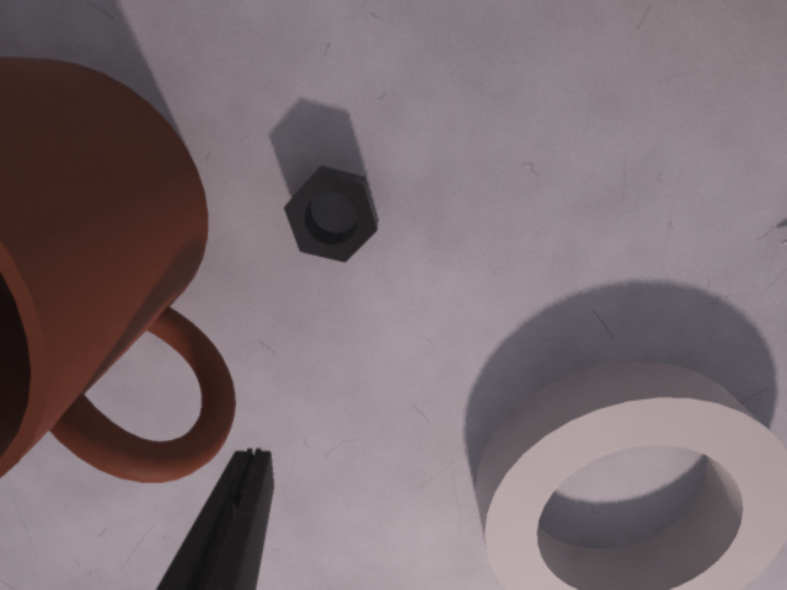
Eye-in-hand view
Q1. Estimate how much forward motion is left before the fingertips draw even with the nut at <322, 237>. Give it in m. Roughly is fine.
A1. 0.07 metres

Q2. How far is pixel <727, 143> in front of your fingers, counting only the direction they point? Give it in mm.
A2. 72 millimetres

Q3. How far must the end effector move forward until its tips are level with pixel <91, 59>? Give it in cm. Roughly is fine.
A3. 8 centimetres

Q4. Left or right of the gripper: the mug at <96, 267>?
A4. left

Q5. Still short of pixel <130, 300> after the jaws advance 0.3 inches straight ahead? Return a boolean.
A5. true

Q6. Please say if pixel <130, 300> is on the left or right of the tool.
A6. left

